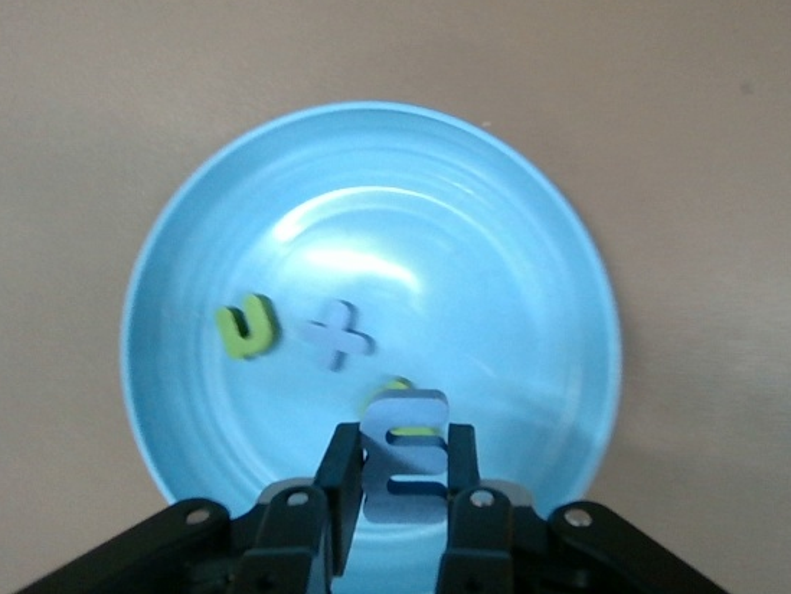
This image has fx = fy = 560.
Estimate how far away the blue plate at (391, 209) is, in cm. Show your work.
Physical size ≈ 19.6 cm
Opposite edges: (124, 309), (614, 307)
Size in pixels = √((614 − 124)² + (309 − 307)²) = 490 px
Depth = focal length × physical size / size in pixels = 560 × 19.6 / 490 = 22.4 cm
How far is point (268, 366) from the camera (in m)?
0.243
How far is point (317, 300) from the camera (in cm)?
24.1
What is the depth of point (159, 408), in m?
0.234
